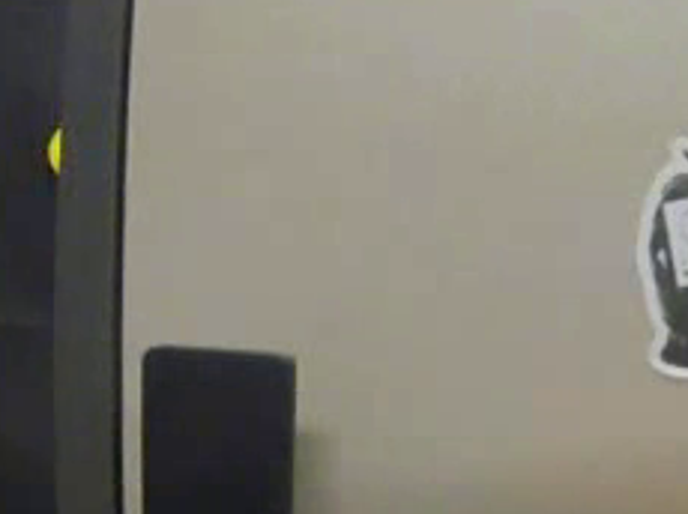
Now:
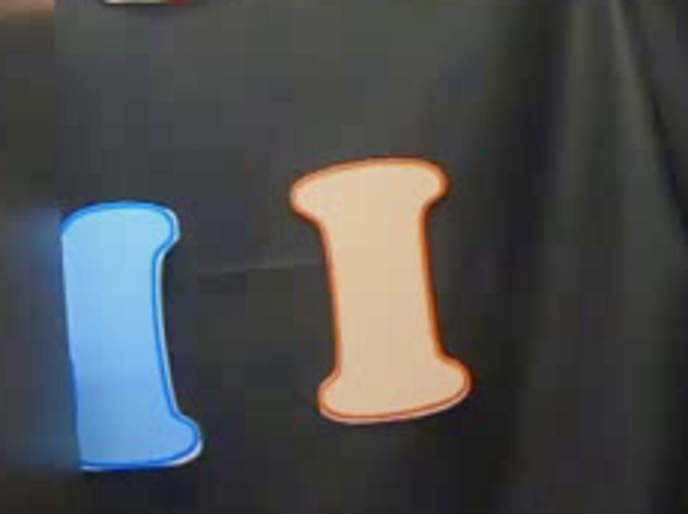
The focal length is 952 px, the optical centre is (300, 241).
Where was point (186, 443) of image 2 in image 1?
out of view
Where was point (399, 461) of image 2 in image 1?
out of view
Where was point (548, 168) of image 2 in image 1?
out of view
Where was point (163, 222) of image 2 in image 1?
out of view
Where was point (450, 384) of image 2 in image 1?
out of view
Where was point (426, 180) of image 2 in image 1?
out of view
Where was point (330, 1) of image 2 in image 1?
out of view
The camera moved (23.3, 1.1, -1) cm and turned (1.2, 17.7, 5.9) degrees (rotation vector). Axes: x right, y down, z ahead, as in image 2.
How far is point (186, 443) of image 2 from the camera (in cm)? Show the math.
Match in image 1: out of view, so can't triangulate
Depth by eye ~ 90.7 cm
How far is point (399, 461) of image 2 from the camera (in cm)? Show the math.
Match in image 1: out of view, so can't triangulate
Depth by eye ~ 97.3 cm
